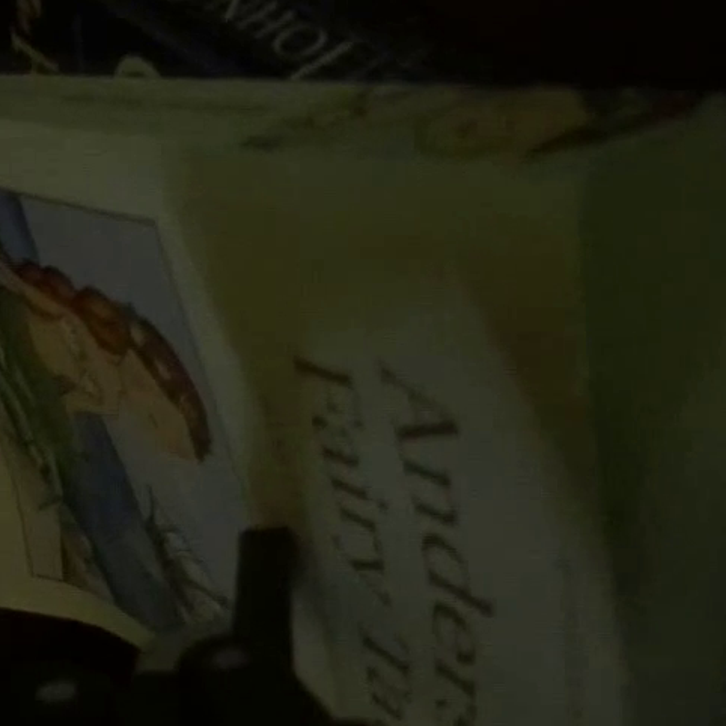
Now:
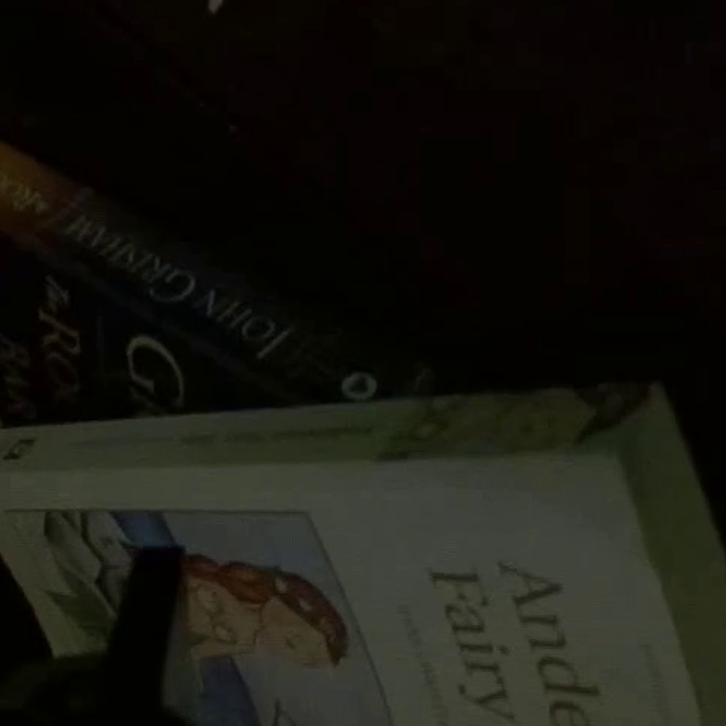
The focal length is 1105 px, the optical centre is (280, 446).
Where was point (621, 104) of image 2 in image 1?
out of view
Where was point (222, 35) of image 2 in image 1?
out of view
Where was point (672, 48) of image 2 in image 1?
out of view
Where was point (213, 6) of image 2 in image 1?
out of view
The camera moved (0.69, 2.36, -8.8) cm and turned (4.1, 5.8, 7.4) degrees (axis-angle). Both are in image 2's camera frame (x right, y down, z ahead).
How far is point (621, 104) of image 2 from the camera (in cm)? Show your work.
Same point in image 1: out of view, so can't triangulate
Depth by eye ~ 20.1 cm
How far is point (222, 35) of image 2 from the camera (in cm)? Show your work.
Same point in image 1: out of view, so can't triangulate
Depth by eye ~ 25.6 cm
